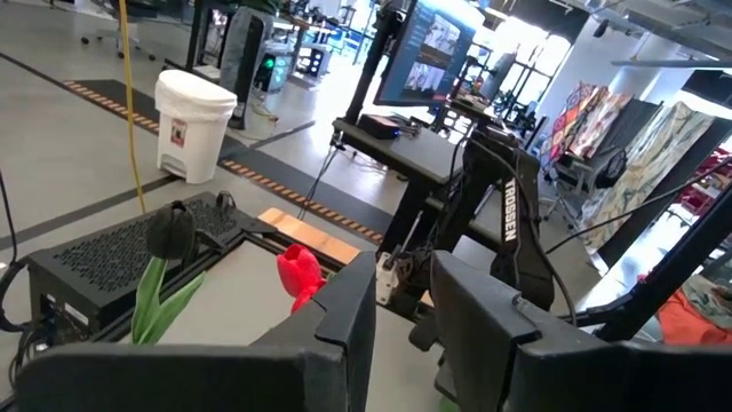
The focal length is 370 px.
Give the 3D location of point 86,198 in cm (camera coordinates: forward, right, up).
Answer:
(196.4, -151.4, 6.0)

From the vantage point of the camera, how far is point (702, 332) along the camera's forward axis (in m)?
2.103

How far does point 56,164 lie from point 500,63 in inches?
135.14

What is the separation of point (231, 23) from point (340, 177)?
1695 mm

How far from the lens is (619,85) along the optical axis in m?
5.092

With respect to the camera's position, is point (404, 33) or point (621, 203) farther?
point (621, 203)

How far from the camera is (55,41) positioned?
356.1 cm

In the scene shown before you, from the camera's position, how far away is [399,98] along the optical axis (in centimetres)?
130.3

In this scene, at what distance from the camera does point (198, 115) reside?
2156 millimetres

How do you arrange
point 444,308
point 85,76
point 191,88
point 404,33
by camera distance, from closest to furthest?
1. point 444,308
2. point 404,33
3. point 191,88
4. point 85,76

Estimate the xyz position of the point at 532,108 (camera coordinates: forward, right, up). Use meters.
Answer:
(5.192, 2.299, 1.428)

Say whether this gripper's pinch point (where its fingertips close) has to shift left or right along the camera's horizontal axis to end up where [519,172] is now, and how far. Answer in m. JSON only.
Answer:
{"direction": "right", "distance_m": 0.205}

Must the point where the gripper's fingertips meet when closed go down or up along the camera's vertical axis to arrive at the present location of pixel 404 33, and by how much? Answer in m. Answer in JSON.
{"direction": "up", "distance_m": 0.537}

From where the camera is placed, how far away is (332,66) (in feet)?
18.527

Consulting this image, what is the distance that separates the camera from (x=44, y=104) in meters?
2.572

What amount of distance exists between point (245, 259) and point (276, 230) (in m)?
0.125

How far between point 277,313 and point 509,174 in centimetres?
44.7

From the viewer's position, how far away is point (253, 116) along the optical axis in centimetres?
384.2

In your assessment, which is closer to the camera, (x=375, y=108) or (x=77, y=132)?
(x=375, y=108)

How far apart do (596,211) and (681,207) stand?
0.925 m

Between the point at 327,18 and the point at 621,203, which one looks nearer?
the point at 621,203

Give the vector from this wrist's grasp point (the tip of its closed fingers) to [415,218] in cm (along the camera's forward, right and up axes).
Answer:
(117.1, 15.1, -1.0)

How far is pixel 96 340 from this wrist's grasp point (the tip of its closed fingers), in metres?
0.537

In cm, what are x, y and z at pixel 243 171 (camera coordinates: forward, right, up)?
(282.1, -96.0, 29.4)

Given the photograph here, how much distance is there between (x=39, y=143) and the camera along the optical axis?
2209 mm

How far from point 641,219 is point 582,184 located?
0.955 m

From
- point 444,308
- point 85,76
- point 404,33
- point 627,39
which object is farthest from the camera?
point 627,39
